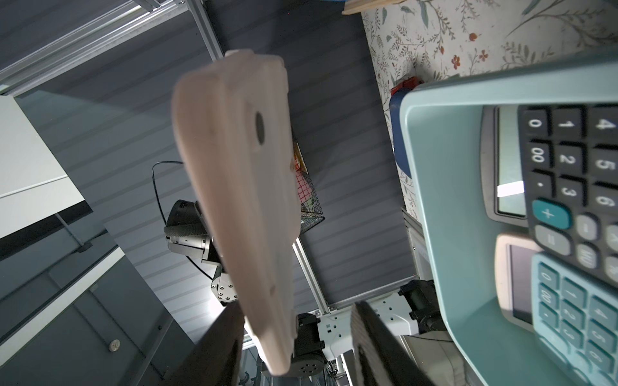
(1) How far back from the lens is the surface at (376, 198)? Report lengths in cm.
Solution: About 72 cm.
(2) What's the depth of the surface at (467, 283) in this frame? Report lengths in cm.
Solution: About 25 cm.
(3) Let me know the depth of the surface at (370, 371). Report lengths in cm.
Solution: About 7 cm.
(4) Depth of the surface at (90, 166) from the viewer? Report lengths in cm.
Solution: About 65 cm.
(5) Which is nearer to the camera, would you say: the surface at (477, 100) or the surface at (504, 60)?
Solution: The surface at (477, 100).
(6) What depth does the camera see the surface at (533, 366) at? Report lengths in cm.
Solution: About 23 cm.
